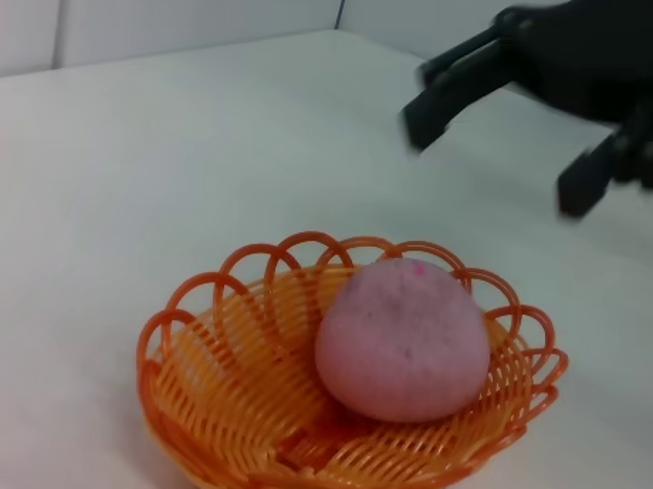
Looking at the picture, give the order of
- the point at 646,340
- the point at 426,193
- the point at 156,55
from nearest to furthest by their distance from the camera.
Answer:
the point at 646,340 → the point at 426,193 → the point at 156,55

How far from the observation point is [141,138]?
482 millimetres

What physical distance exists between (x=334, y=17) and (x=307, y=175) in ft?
1.213

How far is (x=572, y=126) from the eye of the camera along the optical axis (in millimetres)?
733

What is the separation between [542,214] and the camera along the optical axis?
535 mm

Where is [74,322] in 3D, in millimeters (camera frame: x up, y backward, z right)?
(-28, -319, -91)

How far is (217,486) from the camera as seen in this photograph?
0.738 feet

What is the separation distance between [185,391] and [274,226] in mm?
164

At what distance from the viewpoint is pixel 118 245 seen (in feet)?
1.228

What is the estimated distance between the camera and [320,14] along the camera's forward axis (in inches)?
31.22

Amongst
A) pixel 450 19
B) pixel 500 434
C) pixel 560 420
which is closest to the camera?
pixel 500 434

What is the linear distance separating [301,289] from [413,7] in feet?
1.768

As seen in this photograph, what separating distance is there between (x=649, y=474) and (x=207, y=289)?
187mm

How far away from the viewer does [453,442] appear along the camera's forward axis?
0.958 ft

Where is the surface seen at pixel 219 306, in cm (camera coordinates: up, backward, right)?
(-2.2, -30.1, -3.7)

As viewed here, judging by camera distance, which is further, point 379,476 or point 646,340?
point 646,340

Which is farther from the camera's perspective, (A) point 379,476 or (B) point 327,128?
(B) point 327,128

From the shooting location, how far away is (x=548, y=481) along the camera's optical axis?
12.01 inches

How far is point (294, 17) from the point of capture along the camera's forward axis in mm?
755

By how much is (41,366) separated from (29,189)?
129mm

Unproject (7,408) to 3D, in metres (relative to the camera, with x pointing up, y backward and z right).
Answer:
(-0.051, -0.273, -0.098)

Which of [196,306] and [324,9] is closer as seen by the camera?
[196,306]

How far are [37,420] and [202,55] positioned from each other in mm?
420
